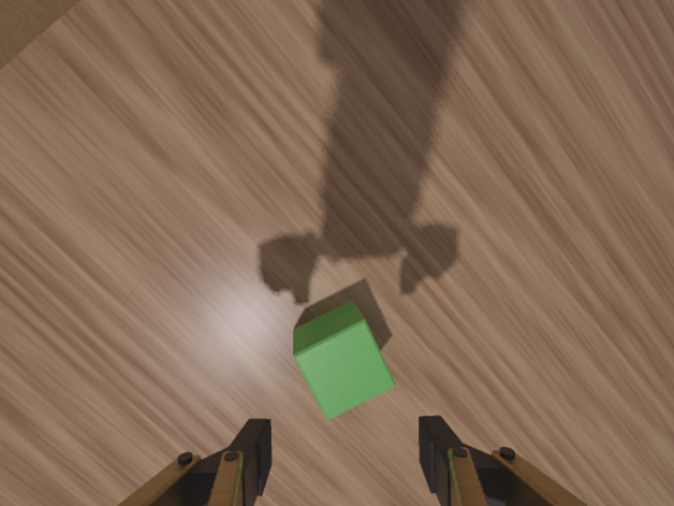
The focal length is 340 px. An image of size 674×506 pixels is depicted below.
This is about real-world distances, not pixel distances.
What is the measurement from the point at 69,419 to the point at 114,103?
21.6 cm

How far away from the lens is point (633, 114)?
26.0 centimetres

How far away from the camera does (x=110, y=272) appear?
0.227 meters

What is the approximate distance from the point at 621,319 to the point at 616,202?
0.097 m

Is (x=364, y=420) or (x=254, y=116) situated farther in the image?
(x=364, y=420)

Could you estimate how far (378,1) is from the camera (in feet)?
0.747

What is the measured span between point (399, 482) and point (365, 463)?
1.36 inches

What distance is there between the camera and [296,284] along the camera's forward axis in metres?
0.244

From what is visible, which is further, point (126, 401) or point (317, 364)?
point (126, 401)

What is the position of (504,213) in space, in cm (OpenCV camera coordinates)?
(12.7, -3.0, 25.7)

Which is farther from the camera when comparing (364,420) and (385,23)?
(364,420)

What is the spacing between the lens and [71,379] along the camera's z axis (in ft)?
0.763

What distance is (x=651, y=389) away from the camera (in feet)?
0.961

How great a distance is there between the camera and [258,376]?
0.248m

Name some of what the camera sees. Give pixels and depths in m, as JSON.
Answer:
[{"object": "cube", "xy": [340, 360], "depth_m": 0.204}]

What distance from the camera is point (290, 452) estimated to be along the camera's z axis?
0.849 ft

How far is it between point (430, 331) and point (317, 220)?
4.79 inches

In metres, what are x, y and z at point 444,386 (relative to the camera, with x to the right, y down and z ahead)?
(0.085, 0.105, 0.268)
